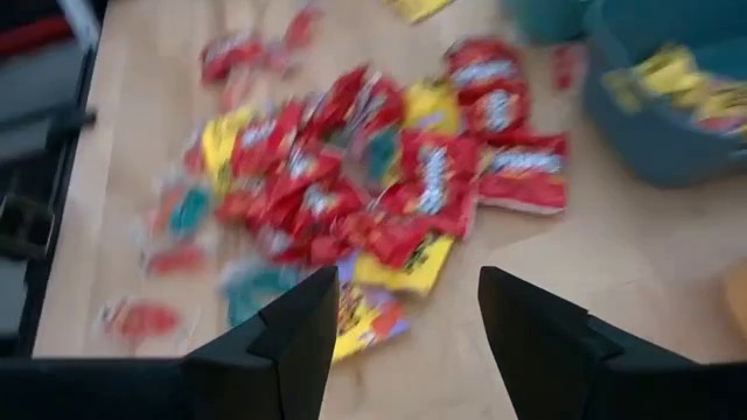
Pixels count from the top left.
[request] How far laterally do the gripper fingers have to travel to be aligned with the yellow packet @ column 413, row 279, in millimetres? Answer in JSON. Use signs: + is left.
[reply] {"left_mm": -15}
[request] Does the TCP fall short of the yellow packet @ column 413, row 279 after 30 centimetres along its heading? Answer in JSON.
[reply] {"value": false}
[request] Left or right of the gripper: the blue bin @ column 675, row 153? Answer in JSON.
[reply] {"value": "right"}
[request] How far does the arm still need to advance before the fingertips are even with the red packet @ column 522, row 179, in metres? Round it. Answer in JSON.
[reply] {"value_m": 0.19}
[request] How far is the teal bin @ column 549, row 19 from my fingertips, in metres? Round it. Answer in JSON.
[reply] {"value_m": 0.34}
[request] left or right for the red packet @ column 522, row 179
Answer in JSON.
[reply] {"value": "right"}
